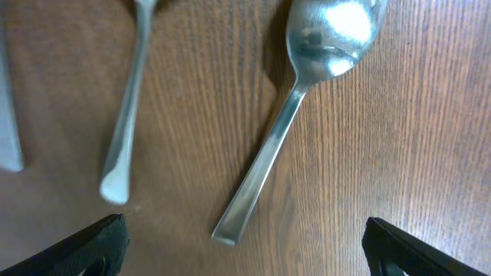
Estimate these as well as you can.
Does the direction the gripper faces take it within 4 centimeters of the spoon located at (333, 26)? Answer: No.
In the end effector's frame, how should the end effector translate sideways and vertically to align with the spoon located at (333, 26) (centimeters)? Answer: Shift 3.8 centimeters right and 7.0 centimeters up.
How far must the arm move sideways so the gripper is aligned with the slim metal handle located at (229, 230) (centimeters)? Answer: I'd say 1.0 centimeters left.
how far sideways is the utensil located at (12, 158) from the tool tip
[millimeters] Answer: Estimate: 151 millimeters left.
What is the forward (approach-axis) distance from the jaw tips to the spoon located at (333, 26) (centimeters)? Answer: 4.4 centimeters ahead.
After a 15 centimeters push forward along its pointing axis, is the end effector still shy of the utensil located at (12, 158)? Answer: No.
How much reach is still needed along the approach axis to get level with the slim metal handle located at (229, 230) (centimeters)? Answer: About 5.9 centimeters along the axis.
